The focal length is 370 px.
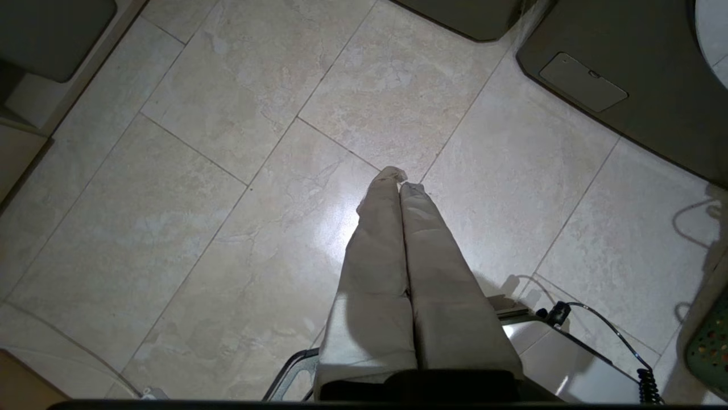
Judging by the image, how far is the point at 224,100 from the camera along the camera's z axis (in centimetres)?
94.3

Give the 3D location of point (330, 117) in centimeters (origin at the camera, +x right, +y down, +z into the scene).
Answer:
(-8.6, -22.9, 92.5)

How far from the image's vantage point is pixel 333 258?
0.90 m

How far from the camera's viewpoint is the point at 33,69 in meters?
0.83

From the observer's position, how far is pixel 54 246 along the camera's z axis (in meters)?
0.94

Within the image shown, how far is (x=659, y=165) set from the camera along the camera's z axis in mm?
881

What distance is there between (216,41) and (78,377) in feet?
3.00

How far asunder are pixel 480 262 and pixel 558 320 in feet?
0.83

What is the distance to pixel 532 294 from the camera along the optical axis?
2.866 feet

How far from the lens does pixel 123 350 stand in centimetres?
91.6

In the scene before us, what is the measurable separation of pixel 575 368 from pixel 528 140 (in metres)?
0.52

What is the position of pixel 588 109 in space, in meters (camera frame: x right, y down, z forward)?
(0.527, -0.235, 0.866)

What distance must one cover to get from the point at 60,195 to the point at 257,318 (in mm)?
609

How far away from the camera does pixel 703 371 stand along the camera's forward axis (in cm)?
78.3

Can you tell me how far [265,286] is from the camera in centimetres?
90.7

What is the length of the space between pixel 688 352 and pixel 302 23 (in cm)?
119.7

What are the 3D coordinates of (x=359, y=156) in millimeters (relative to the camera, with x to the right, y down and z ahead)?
(-12, -131, 915)

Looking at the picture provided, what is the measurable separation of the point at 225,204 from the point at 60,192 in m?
0.44
